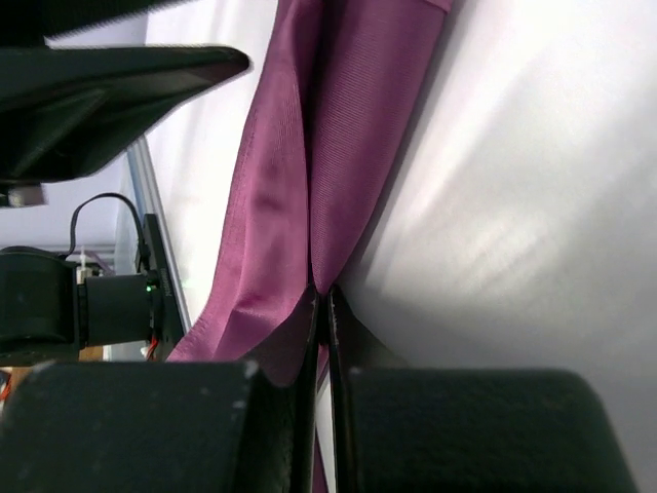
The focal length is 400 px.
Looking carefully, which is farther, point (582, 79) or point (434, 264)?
point (434, 264)

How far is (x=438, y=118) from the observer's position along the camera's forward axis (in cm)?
10.9

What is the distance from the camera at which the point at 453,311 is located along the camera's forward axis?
106 millimetres

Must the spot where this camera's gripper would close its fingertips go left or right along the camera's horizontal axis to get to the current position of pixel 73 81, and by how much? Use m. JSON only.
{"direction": "left", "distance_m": 0.059}

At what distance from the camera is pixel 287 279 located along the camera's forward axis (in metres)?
0.15

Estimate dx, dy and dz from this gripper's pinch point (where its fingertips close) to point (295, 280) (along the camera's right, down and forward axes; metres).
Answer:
(-0.010, -0.005, 0.001)

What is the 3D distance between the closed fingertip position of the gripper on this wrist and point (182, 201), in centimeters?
23.2

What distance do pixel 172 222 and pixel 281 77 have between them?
10.69 inches

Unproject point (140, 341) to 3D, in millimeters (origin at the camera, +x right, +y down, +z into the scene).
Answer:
(-174, 87, 366)

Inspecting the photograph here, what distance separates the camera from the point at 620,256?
0.07 meters

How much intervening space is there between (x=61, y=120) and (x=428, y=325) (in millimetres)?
117

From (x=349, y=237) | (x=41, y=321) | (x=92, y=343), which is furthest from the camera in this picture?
(x=92, y=343)

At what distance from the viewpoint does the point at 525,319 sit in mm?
89

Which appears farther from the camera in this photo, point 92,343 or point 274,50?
point 92,343

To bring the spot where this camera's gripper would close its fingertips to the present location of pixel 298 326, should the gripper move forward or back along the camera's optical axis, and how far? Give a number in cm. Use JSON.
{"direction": "back", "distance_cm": 4.6}

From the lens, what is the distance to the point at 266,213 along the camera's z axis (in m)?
0.15

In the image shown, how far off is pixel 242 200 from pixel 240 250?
2.2 centimetres

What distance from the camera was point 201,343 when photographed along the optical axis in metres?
0.20

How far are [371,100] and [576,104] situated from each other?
5.2cm

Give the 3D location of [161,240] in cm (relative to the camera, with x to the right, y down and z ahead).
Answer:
(-16.7, -0.5, 39.8)

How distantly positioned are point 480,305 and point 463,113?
49 mm

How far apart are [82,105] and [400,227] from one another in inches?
3.70

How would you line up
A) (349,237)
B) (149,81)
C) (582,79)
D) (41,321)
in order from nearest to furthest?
(582,79)
(149,81)
(349,237)
(41,321)

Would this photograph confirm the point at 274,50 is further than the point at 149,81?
Yes

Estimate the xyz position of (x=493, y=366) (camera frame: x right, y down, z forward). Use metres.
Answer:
(0.039, 0.029, 0.096)

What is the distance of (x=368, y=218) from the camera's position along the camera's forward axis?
0.13 metres

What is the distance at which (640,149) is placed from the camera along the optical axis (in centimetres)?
7.1
